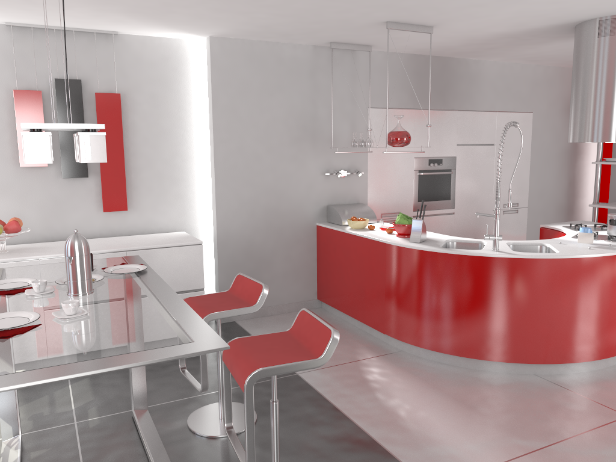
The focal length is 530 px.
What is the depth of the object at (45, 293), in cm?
236.7
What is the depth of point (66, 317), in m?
2.034
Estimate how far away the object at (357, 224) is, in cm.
498.4
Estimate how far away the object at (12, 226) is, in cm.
396.5
